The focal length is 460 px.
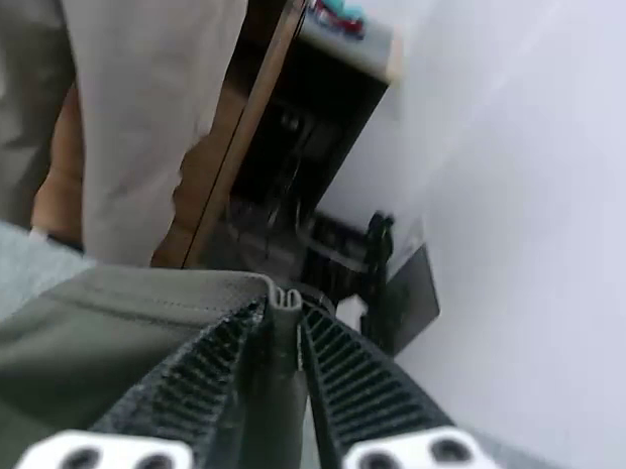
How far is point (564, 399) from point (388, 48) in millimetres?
841

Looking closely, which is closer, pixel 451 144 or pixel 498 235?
pixel 498 235

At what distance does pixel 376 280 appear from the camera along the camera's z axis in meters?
1.284

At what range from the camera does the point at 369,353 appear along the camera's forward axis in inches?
4.03

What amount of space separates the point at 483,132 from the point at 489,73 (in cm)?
13.5

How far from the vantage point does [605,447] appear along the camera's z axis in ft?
1.677

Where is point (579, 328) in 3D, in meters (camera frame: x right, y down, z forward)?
(0.343, 0.121, 0.601)

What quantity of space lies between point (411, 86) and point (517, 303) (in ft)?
2.175

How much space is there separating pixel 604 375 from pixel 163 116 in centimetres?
63.4

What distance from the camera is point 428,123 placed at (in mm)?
1177

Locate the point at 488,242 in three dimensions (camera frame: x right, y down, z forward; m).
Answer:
(0.329, 0.015, 0.868)

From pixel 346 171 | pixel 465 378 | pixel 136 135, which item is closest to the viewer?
pixel 136 135

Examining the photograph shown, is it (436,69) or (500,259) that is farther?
(436,69)

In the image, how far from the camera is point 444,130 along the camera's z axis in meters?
1.152

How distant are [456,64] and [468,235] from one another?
1.398ft

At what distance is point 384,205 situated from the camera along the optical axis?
136.2 centimetres

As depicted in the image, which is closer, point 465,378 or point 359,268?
point 465,378

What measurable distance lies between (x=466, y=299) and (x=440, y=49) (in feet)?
2.003

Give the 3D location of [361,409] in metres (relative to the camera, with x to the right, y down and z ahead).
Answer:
(0.009, 0.033, 0.088)

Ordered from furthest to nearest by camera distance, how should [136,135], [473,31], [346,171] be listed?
[346,171] → [473,31] → [136,135]

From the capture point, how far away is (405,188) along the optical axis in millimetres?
1296

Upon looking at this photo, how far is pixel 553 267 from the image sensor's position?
0.683m

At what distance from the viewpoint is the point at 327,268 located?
1336 millimetres
